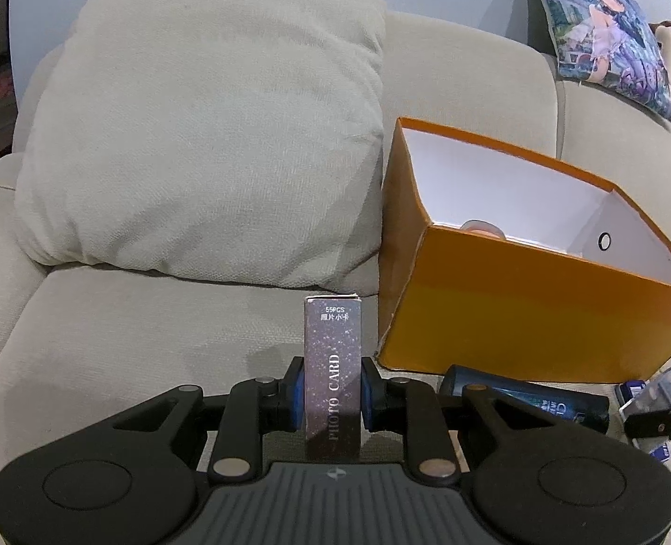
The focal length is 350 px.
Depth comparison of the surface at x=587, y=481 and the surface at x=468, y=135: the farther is the surface at x=468, y=135.
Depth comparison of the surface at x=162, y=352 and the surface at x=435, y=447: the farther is the surface at x=162, y=352.
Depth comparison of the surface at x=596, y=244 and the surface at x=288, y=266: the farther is the surface at x=596, y=244.
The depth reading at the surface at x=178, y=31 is 26 cm.
